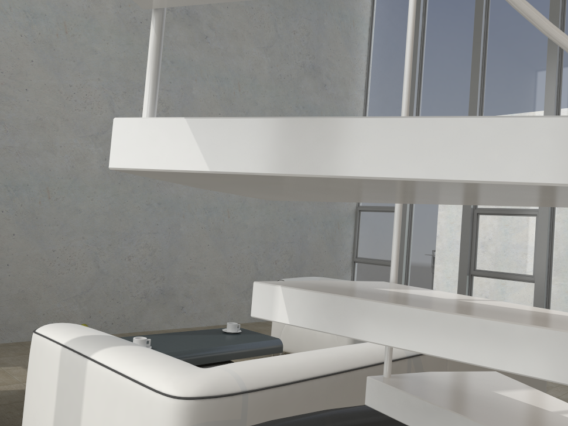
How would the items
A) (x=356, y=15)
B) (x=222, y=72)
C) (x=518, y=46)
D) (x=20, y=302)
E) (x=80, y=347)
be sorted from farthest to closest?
(x=356, y=15) > (x=518, y=46) > (x=222, y=72) > (x=20, y=302) > (x=80, y=347)

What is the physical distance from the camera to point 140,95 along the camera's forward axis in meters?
5.22

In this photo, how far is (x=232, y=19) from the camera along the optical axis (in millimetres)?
6025

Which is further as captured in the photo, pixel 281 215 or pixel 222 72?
pixel 281 215

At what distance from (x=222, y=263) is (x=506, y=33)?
451cm

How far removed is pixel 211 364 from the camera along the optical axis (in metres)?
3.15

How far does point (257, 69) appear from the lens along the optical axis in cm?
633

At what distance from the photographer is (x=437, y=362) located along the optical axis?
6.71ft

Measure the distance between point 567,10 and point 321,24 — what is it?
9.88 ft

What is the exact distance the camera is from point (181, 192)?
220 inches

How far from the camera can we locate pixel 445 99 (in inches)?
274

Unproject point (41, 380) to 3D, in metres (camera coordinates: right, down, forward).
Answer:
(-0.81, 0.56, 1.74)

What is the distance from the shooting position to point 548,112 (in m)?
5.90

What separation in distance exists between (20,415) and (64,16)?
136 inches

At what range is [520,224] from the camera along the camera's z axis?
20.1 ft

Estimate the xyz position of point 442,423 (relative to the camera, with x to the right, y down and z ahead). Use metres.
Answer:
(0.28, 0.37, 0.92)

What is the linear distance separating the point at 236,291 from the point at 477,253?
9.91 feet

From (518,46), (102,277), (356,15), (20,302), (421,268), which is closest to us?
(20,302)

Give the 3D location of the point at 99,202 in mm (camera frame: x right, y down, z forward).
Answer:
(-1753, -97, 4944)

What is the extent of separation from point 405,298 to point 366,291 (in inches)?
3.2

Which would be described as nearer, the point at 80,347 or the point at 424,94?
the point at 80,347

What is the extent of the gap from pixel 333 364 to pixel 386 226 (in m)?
5.98

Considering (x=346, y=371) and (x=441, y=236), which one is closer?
(x=346, y=371)
